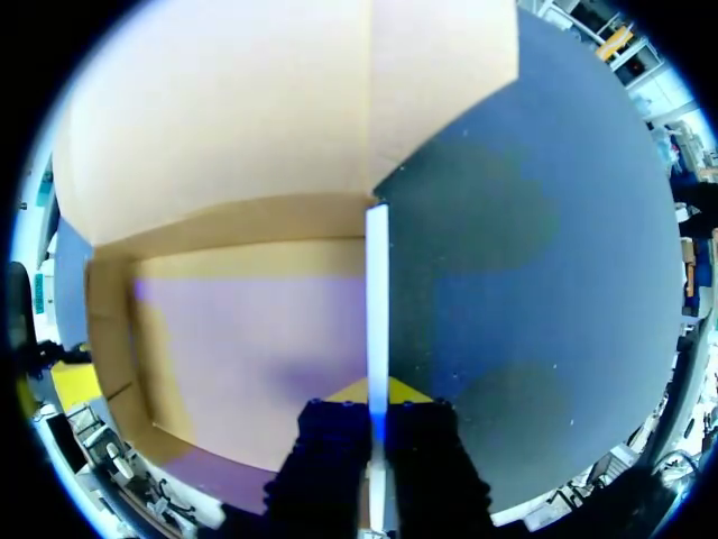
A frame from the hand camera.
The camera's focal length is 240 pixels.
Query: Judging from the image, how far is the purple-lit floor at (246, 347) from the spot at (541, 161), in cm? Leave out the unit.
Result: 20.1
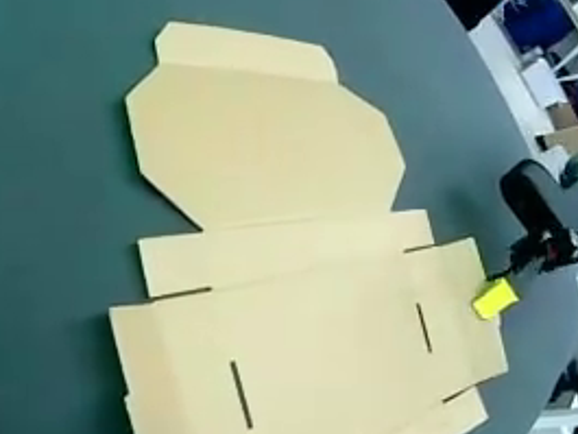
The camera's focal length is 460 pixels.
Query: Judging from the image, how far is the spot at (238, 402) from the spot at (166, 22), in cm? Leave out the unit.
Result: 29.9
